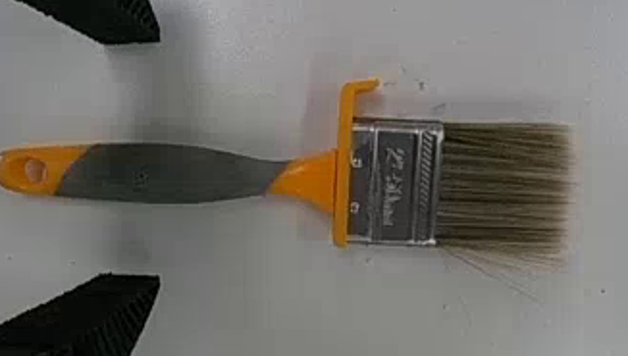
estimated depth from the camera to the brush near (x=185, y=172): 16.1 cm.
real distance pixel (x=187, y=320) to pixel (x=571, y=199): 17.0 cm.
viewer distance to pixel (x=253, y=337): 18.3 cm.
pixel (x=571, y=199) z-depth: 17.3 cm.
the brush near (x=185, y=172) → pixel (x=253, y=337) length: 7.8 cm.
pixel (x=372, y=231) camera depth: 16.3 cm.
